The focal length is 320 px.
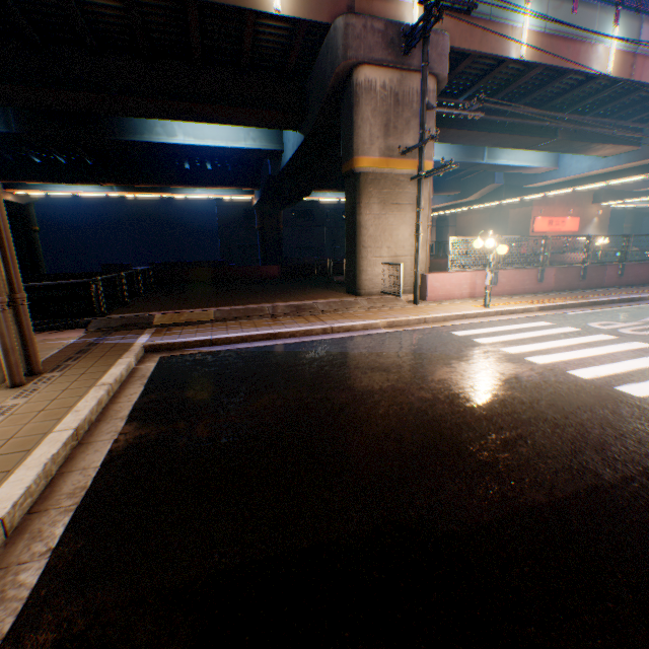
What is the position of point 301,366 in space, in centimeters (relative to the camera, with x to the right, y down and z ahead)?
(-44, 80, 621)

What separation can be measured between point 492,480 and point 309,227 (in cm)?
5299

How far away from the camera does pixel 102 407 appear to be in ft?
15.1

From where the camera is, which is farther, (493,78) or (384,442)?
(493,78)

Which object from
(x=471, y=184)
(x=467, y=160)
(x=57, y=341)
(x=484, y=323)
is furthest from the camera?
(x=471, y=184)

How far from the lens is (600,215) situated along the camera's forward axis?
38.7m

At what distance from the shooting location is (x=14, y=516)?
8.61 feet

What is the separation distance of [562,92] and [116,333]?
22.7 metres

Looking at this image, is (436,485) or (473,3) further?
(473,3)

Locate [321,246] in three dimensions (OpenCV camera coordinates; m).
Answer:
(-0.42, -12.98, 54.28)

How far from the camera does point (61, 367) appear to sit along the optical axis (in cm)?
586

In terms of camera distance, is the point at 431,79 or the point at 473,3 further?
the point at 431,79

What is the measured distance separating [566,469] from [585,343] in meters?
5.37

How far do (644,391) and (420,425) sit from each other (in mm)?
3615

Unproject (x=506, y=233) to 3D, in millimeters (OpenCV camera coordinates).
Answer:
(21684, -10812, 38656)

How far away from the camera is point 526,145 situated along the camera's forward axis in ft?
64.6

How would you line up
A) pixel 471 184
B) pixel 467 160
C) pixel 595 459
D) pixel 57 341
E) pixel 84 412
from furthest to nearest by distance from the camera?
pixel 471 184, pixel 467 160, pixel 57 341, pixel 84 412, pixel 595 459

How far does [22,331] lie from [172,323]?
12.6ft

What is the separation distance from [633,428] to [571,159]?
29318mm

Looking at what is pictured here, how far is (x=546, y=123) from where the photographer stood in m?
17.9

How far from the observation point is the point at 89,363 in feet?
19.8

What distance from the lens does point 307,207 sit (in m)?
52.2

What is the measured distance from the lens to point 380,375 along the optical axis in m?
5.66
